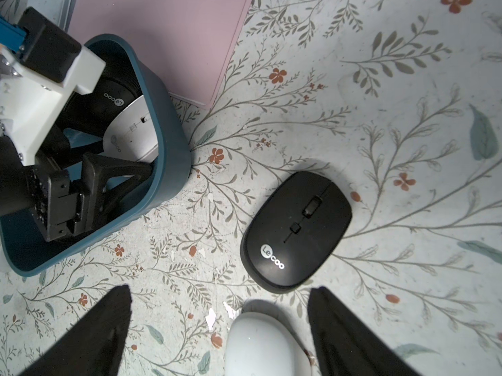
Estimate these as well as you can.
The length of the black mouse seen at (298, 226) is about 9.3 cm.
